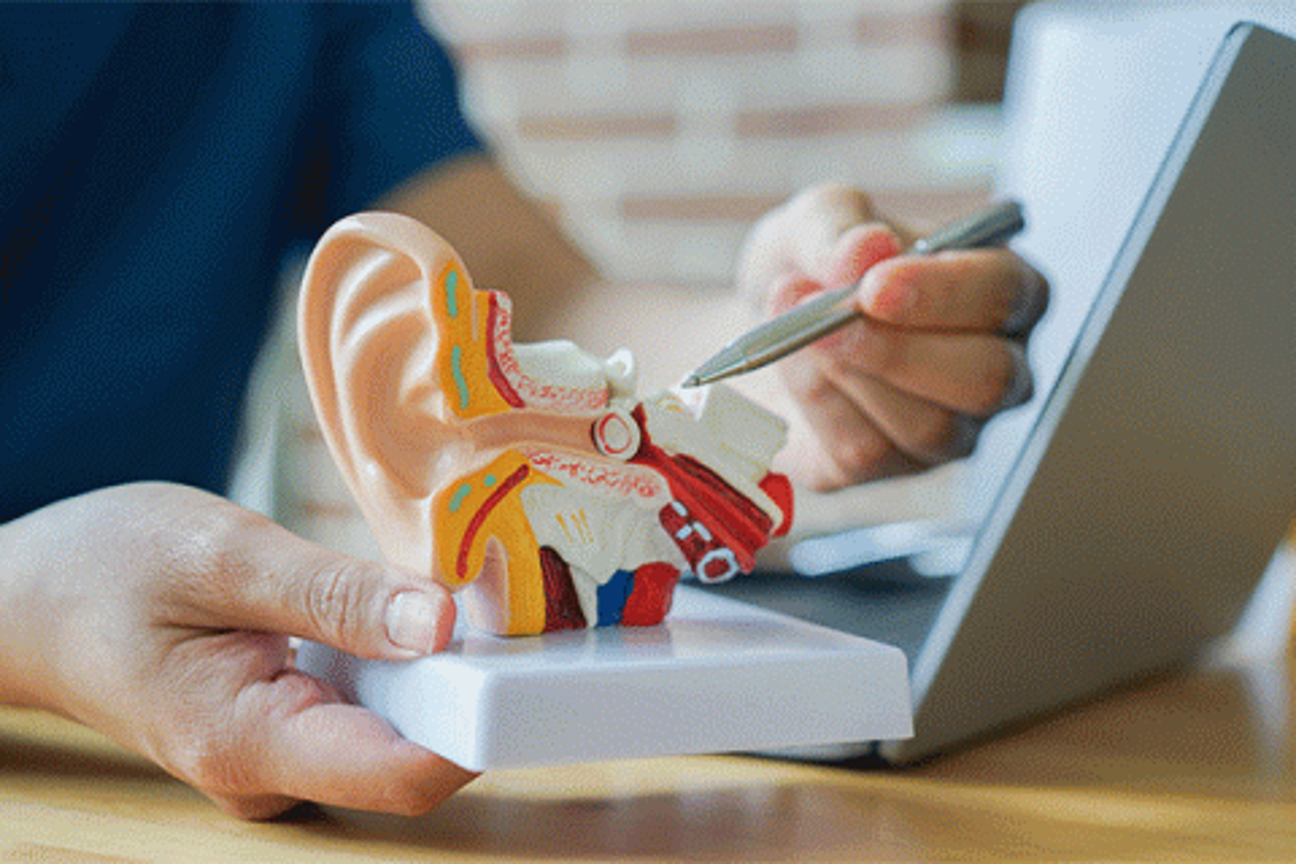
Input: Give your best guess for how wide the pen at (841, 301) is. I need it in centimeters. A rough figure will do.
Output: 1
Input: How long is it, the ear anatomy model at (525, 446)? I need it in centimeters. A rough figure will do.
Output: 12
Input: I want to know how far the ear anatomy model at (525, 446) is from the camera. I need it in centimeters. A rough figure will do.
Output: 49
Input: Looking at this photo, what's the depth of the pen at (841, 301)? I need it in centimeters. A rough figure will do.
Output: 57
